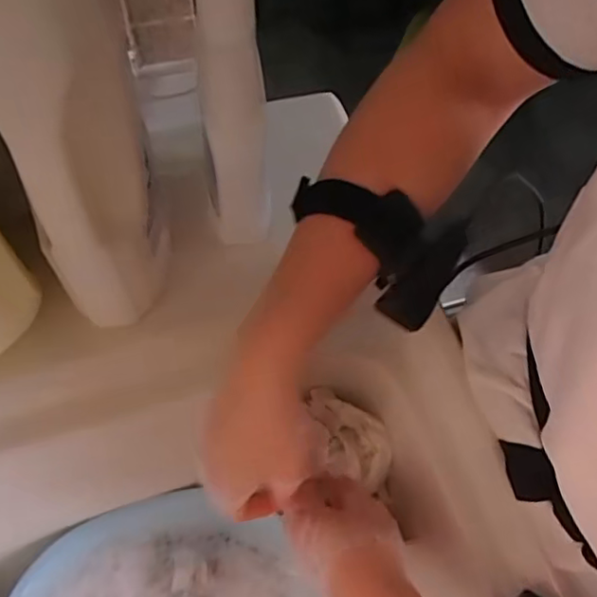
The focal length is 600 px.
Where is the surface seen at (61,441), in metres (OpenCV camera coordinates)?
(-0.160, 0.097, 0.418)

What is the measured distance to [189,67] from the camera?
0.489m

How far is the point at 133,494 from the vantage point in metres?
0.492

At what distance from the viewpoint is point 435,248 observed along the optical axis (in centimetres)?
37.5

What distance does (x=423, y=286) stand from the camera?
0.375 m

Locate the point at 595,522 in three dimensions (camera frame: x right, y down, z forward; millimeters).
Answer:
(130, 98, 256)

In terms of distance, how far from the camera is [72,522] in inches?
19.26

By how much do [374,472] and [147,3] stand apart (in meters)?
0.377

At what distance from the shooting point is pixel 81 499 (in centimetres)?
47.5

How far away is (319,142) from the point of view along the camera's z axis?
2.052 feet

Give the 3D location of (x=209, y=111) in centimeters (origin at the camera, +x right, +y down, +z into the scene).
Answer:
(-5.4, -11.6, 38.0)

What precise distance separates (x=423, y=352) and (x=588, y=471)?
17.8 centimetres

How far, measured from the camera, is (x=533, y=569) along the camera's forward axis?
367 mm

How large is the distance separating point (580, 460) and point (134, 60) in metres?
0.412

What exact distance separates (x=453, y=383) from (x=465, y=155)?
0.157m

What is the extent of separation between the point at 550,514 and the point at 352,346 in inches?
6.94

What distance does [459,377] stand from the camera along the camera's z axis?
1.373ft
